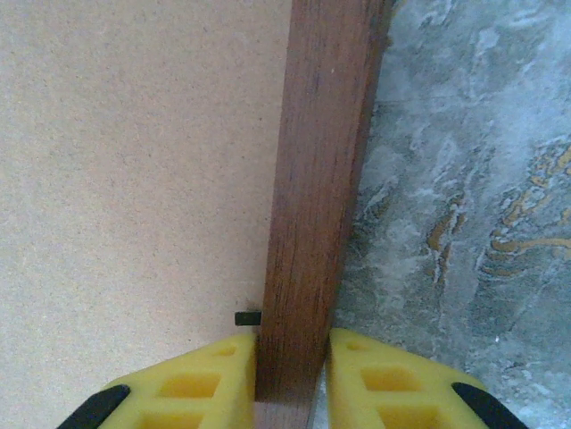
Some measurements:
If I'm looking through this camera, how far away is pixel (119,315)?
11.8 centimeters.
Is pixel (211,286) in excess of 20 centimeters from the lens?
No.
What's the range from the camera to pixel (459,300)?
8.0 centimeters.
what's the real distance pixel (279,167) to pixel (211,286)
4.7 centimeters.
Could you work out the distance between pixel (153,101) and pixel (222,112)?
2.0 centimeters.
